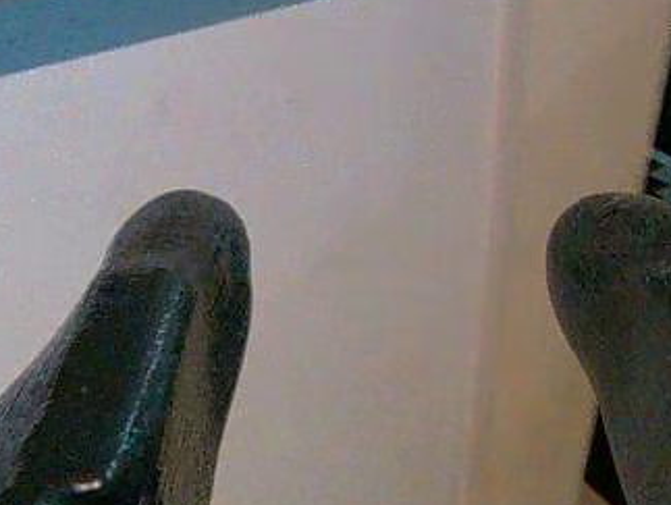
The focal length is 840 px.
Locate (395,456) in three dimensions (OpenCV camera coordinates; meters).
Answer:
(0.037, 0.126, 0.534)

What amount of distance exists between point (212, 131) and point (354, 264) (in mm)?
116

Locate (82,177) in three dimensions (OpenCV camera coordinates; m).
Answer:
(-0.098, -0.029, 0.324)

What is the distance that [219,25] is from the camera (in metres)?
0.315

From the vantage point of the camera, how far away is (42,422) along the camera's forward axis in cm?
6.5

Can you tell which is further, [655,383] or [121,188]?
[121,188]

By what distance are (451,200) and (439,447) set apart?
0.196 m

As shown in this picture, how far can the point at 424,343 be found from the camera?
19.15 inches

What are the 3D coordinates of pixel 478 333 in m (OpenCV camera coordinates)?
(0.085, 0.048, 0.505)

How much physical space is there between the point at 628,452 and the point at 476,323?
412 mm

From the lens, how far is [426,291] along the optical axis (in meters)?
0.461

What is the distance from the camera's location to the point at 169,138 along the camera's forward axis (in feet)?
1.091

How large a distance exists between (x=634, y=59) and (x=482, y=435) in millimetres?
273

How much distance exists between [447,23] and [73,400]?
12.90 inches

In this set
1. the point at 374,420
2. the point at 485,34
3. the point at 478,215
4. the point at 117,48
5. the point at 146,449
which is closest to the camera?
the point at 146,449

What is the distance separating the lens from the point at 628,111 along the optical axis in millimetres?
441

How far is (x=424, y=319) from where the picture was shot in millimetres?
473

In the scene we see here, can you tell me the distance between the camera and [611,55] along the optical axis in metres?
0.410

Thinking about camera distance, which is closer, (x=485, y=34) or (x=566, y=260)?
(x=566, y=260)

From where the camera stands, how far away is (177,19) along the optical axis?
305 mm

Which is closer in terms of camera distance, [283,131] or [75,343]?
[75,343]

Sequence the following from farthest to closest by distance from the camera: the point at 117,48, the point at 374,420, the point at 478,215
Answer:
the point at 374,420, the point at 478,215, the point at 117,48
